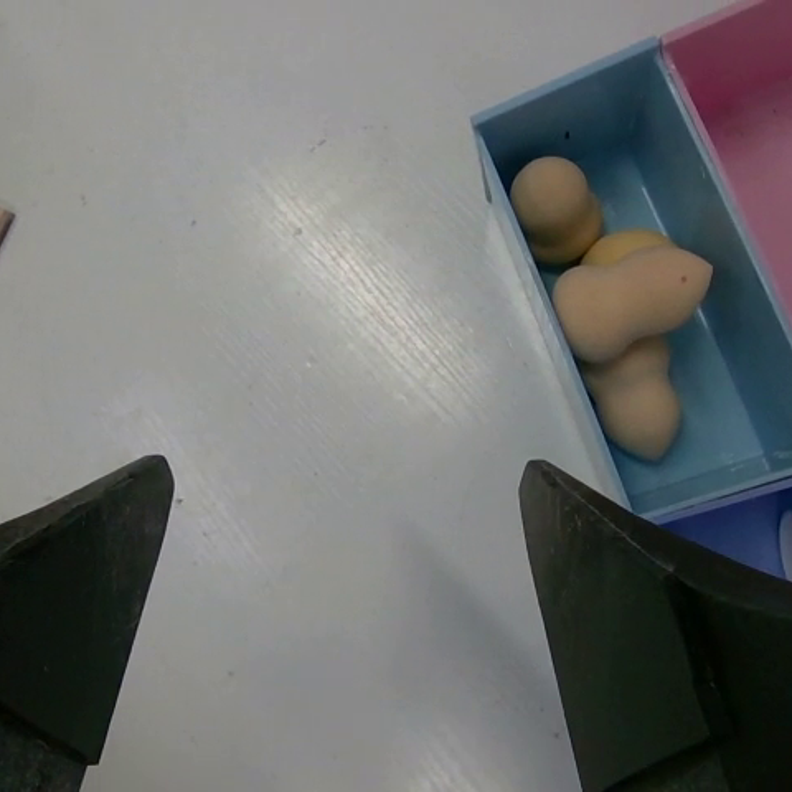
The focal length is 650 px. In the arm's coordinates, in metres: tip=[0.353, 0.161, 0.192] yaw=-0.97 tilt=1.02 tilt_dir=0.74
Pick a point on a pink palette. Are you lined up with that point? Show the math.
Pink palette: at (776, 78)
Going straight down, the gripper lands at: (441, 478)
Gap right in the picture: about 0.157 m
Gap up in the picture: about 0.179 m
Picture right, in the arm's axes = (cos(yaw), sin(yaw)) = (cos(-0.97), sin(-0.97)) = (0.565, -0.825)
Picture up, in the arm's axes = (-sin(yaw), cos(yaw)) = (0.825, 0.565)
Move = gap right * picture right + gap up * picture up = 0.157 * (0.565, -0.825) + 0.179 * (0.825, 0.565) = (0.236, -0.028) m
Goal = tip + move = (0.353, 0.161) + (0.236, -0.028) = (0.589, 0.133) m
Distance to move = sqrt(0.236^2 + (-0.028)^2) = 0.238 m
Lined up (within 0.02 m)? 0.238 >= 0.02, so no
